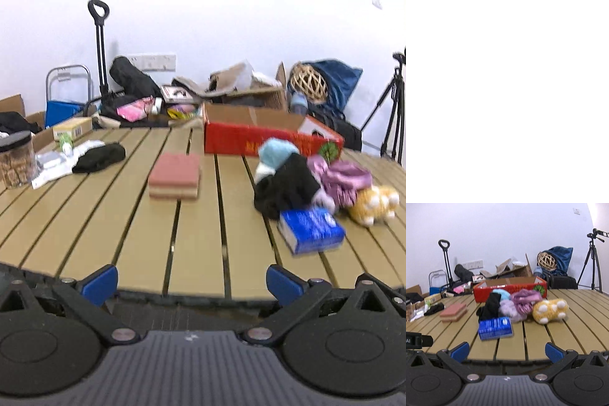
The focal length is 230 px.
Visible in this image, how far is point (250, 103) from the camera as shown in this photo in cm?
68.5

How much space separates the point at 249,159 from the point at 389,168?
50.8cm

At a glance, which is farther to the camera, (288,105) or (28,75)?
(28,75)

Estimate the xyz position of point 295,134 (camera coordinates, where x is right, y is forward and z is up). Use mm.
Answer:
(195, 453, 145)

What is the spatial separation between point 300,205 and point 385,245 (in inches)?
6.50

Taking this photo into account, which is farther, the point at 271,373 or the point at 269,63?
the point at 269,63

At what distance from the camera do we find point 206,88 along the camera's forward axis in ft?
3.505

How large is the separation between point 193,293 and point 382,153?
1.280 metres

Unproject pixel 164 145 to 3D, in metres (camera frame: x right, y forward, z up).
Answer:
(-0.090, 0.534, 0.136)

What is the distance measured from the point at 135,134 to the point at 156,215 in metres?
0.382

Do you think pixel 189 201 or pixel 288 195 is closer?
pixel 288 195

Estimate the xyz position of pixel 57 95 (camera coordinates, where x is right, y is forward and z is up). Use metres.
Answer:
(-0.831, 1.046, 0.630)

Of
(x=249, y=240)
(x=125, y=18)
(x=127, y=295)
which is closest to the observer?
(x=127, y=295)

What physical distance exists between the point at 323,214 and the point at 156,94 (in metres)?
0.785

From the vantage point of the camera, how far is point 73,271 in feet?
0.692

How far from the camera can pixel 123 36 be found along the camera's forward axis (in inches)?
36.14

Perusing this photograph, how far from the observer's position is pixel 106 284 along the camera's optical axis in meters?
0.114

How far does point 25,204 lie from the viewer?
30.5 centimetres

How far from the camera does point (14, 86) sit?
955mm

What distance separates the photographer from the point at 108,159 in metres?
0.419

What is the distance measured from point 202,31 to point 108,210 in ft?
3.493

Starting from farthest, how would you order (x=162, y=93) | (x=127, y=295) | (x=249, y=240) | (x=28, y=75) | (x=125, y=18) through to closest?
(x=28, y=75) > (x=125, y=18) > (x=162, y=93) > (x=249, y=240) > (x=127, y=295)

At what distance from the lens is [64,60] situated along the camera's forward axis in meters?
0.941
